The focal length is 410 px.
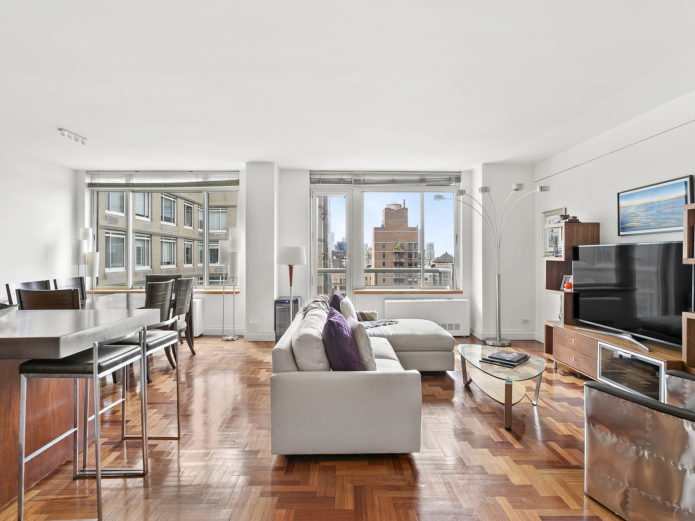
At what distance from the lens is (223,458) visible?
2513mm

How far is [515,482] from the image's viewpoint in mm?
2230

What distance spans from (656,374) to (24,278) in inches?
274

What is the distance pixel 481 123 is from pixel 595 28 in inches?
68.2

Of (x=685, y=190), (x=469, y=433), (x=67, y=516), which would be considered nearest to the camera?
(x=67, y=516)

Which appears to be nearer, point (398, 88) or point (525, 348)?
point (398, 88)

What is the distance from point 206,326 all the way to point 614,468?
5691 mm

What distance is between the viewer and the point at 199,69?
2898mm

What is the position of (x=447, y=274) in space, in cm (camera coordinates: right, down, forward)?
(161, 23, 652)

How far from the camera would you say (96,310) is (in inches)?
101

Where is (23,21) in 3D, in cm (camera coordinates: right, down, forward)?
(-183, -135, 230)

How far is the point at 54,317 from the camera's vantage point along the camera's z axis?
2.28m

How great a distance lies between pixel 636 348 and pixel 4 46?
5078mm

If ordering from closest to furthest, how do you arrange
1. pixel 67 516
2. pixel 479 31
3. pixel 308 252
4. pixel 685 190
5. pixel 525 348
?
pixel 67 516 < pixel 479 31 < pixel 685 190 < pixel 525 348 < pixel 308 252

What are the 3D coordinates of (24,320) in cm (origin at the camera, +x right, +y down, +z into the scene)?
(-172, 32, 218)

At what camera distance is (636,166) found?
3.94 meters

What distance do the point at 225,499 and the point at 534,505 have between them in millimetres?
1560

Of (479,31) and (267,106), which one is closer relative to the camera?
(479,31)

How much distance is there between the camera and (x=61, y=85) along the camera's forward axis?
3.17m

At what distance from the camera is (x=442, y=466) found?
240cm

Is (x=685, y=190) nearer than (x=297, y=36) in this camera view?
No

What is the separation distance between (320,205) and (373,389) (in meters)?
4.40

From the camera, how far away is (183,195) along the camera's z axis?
655 centimetres
